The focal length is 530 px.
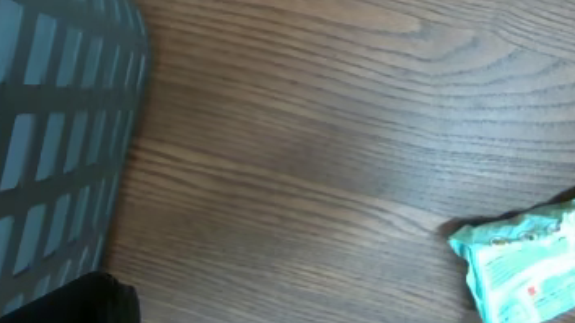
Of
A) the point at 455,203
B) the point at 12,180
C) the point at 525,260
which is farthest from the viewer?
the point at 455,203

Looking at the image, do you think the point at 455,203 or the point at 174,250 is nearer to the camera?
the point at 455,203

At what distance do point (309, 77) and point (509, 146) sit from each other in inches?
5.59

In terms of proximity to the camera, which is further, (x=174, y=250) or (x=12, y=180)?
(x=174, y=250)

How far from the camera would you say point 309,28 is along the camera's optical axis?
1.135 feet

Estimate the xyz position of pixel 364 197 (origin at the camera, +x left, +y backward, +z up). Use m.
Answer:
(-0.052, -0.351, -0.024)

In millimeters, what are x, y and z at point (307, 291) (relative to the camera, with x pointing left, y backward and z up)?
(-15, -361, -86)

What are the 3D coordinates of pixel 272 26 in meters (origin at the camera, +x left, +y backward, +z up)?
(0.009, -0.349, 0.089)

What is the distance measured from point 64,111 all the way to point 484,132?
0.25 meters

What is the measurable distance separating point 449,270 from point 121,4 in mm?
256

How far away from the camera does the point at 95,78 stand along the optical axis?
0.25m

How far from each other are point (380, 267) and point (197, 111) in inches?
6.27

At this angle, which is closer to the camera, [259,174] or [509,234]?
[509,234]

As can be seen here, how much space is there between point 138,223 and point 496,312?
23.7 centimetres

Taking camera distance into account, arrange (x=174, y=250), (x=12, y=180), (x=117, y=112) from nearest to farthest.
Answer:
(x=12, y=180), (x=117, y=112), (x=174, y=250)

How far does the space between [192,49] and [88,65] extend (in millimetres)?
123

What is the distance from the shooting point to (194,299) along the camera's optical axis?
0.37 m

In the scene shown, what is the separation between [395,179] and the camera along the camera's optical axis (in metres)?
0.35

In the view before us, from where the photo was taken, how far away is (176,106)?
0.36 metres

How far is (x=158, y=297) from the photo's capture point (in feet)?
1.23

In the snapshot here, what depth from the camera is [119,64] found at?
0.28 meters

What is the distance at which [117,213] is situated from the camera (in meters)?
0.37

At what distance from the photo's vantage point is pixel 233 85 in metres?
0.35
